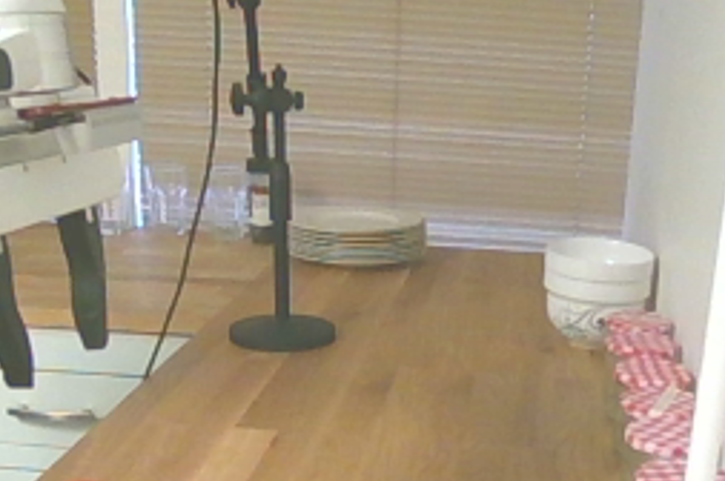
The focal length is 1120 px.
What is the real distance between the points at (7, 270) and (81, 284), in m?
0.093
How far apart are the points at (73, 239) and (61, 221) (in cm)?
1.4
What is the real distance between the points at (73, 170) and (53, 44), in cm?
9.0
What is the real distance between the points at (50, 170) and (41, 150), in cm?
1.3
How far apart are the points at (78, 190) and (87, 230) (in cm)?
3.2
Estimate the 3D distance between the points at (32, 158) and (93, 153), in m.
0.069
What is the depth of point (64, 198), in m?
0.726
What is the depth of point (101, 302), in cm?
78.1
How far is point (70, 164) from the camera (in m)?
0.733
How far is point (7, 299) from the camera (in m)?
0.679
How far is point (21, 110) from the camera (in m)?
0.677
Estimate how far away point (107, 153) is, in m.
0.777
